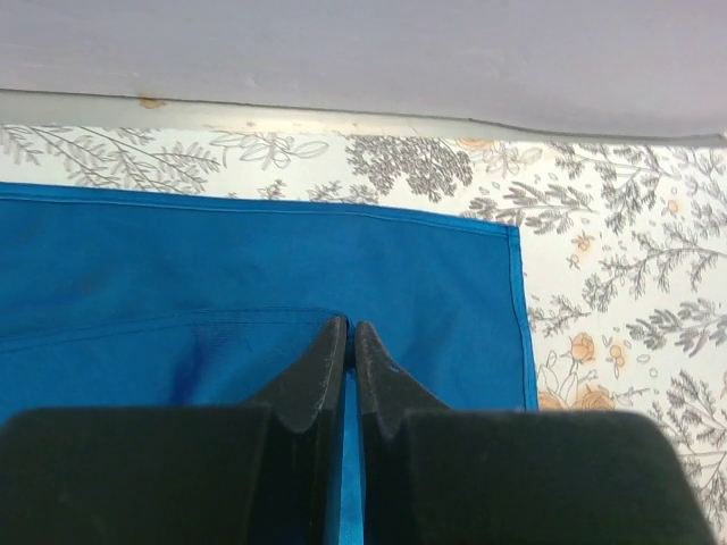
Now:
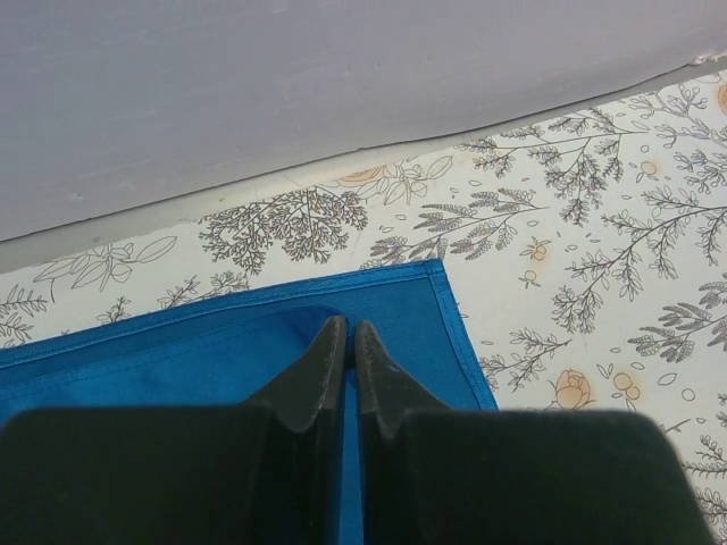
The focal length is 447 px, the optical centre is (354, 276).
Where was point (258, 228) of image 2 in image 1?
[391, 158]
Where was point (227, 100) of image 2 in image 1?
[413, 49]
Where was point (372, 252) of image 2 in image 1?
[470, 205]
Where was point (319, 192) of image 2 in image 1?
[441, 145]
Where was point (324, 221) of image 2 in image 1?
[440, 170]
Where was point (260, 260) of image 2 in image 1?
[389, 184]
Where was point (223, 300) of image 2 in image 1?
[357, 207]
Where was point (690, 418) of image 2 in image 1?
[650, 388]
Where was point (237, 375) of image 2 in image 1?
[359, 268]
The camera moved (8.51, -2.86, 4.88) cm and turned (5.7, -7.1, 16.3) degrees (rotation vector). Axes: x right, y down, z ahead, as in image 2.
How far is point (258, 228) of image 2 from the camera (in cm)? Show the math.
Same point in image 1: (391, 158)
Lens distortion: small
With the camera's turn undone = (391, 158) rotated by (-5.7, 7.1, -16.3) degrees = (417, 189)
Parallax in x = 417 - 258 = 159 px
Pixels from centre = 417 - 354 = 63 px
Depth = (focal length * move right - pixels from centre * move ahead) / parallax = (447 * 8.51 - 63 * 4.88) / 159 = (3803.97 - 307.44) / 159 = 3496.53 / 159 = 22.0 cm
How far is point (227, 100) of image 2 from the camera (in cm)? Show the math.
Same point in image 1: (413, 49)
Lens distortion: small
With the camera's turn undone = (413, 49) rotated by (-5.7, 7.1, -16.3) degrees = (407, 84)
Parallax in x = 407 - 227 = 180 px
Pixels from centre = 407 - 354 = 53 px
Depth = (focal length * move right - pixels from centre * move ahead) / parallax = (447 * 8.51 - 53 * 4.88) / 180 = (3803.97 - 258.64) / 180 = 3545.33 / 180 = 19.7 cm
